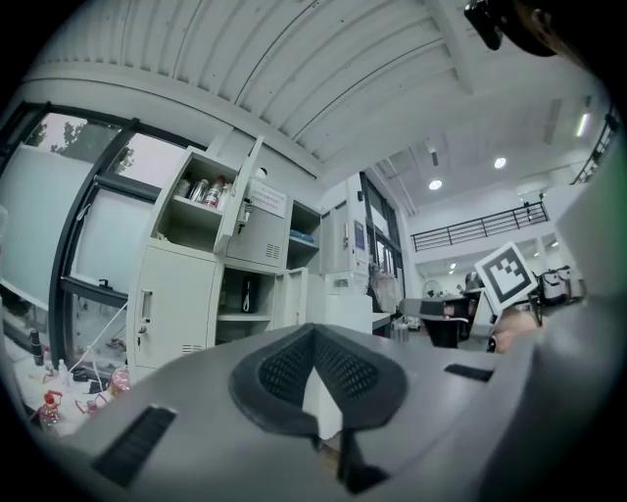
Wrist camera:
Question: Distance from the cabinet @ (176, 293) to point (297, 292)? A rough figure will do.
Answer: 43 cm

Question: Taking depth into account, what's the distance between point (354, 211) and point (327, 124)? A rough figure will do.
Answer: 136 cm

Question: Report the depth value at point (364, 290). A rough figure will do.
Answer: 211 cm

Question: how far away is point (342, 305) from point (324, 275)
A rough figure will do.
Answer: 23 cm

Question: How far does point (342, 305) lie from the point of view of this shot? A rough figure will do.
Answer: 91 cm

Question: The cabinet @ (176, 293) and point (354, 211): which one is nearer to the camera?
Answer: the cabinet @ (176, 293)

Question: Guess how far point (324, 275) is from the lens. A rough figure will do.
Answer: 91 cm

